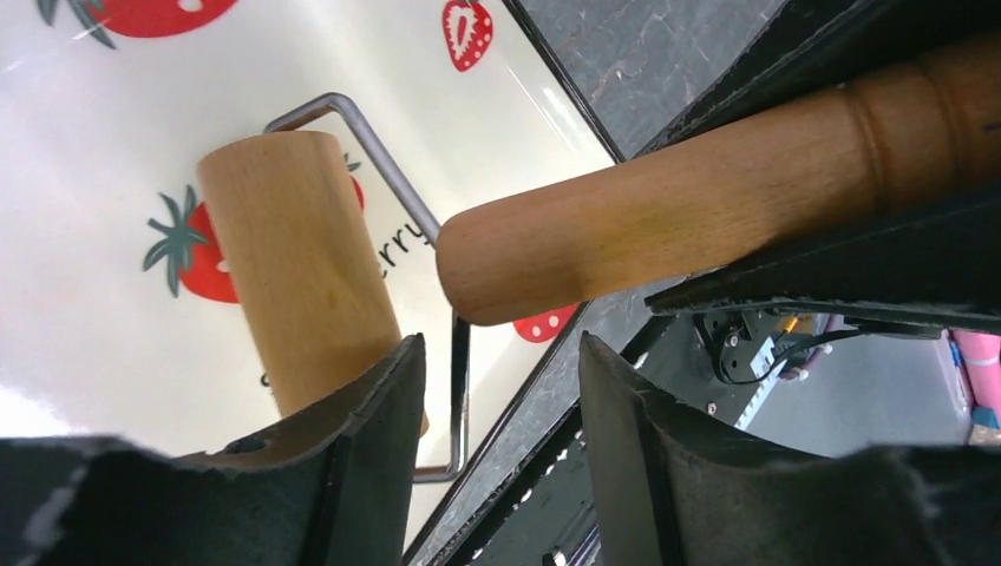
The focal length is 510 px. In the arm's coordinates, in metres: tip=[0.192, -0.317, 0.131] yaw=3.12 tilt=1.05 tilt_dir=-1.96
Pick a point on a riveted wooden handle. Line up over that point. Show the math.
Riveted wooden handle: at (884, 142)
Going straight down, the gripper lands at: (376, 336)
Offset right in the picture ≈ 0.016 m
Offset up in the picture ≈ 0.036 m
Picture right, in the arm's axes = (cos(yaw), sin(yaw)) = (cos(3.12), sin(3.12)) = (-1.000, 0.022)
Picture up, in the arm's axes = (-sin(yaw), cos(yaw)) = (-0.022, -1.000)
Move = offset right × picture right + offset up × picture up = 0.016 × (-1.000, 0.022) + 0.036 × (-0.022, -1.000) = (-0.017, -0.036) m
New position = tip + move = (0.192, -0.317) + (-0.017, -0.036) = (0.175, -0.353) m
Length of the move = √((-0.017)² + (-0.036)²) = 0.040 m
Lined up to begin with (within 0.02 m)? 0.040 ≥ 0.02, so no
